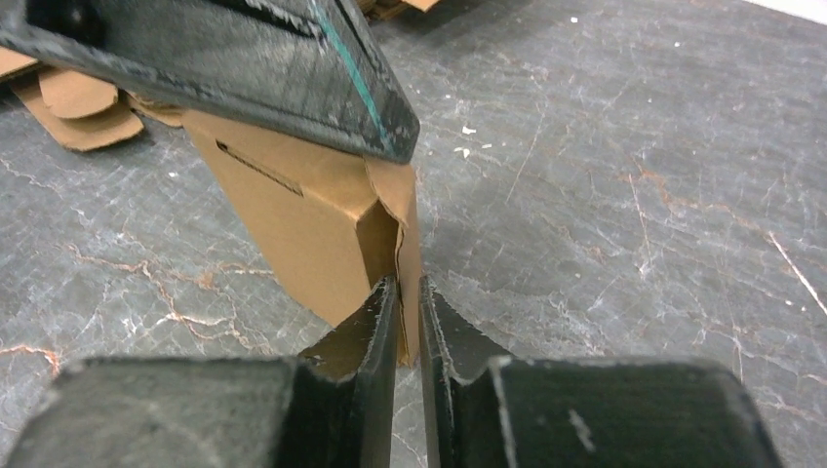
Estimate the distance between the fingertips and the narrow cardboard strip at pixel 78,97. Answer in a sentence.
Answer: From the fingertips, the distance to the narrow cardboard strip at pixel 78,97 comes to 364 mm.
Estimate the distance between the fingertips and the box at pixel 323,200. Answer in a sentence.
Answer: From the fingertips, the distance to the box at pixel 323,200 comes to 45 mm.
